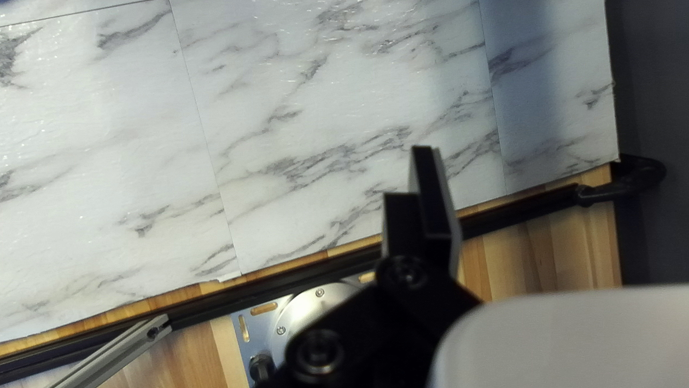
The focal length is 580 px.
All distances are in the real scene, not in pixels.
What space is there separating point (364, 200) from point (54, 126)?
0.301 m

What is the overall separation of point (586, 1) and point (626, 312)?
2.081ft

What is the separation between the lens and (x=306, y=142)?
1.892 ft

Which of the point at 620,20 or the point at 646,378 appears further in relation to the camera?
the point at 620,20

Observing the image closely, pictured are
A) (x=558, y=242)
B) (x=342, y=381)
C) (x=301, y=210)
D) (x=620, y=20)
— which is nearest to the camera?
(x=342, y=381)

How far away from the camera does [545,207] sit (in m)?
0.659

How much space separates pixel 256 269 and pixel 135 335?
12.7 cm

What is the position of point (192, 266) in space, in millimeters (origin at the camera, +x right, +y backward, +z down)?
(-149, -576, 71)

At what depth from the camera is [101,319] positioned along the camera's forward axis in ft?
1.854

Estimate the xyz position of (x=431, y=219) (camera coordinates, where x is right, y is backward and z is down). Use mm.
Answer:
(18, -116, 5)

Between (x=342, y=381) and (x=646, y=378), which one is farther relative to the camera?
(x=342, y=381)

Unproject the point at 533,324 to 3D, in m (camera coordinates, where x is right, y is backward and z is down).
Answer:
(0.025, -0.076, 0.017)

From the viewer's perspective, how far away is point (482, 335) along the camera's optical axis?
7.6 centimetres

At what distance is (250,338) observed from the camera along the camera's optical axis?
0.610 meters

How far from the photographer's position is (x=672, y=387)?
6.7cm

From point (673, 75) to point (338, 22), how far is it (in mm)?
375

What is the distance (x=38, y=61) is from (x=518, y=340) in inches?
20.80

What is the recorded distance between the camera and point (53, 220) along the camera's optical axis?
532mm

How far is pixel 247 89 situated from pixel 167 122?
0.081 m

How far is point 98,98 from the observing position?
0.517 m

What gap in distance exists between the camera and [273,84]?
555 mm

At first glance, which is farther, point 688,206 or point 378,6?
point 688,206

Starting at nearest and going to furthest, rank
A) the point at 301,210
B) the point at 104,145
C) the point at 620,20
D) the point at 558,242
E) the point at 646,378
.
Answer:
the point at 646,378, the point at 104,145, the point at 301,210, the point at 620,20, the point at 558,242
